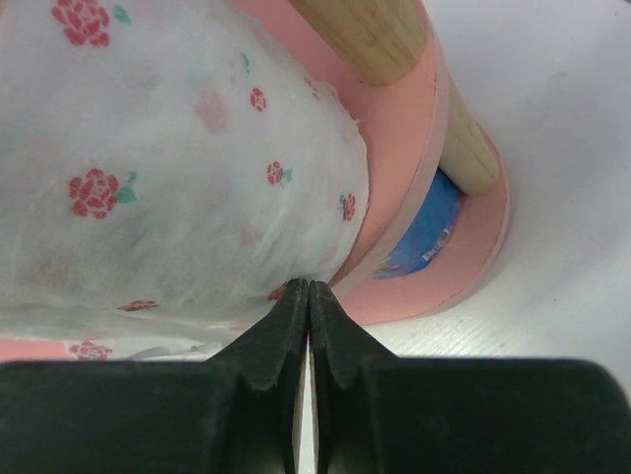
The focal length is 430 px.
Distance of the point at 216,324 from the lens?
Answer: 0.134 metres
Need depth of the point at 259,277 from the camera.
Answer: 0.130 metres
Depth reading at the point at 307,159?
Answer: 0.135 metres
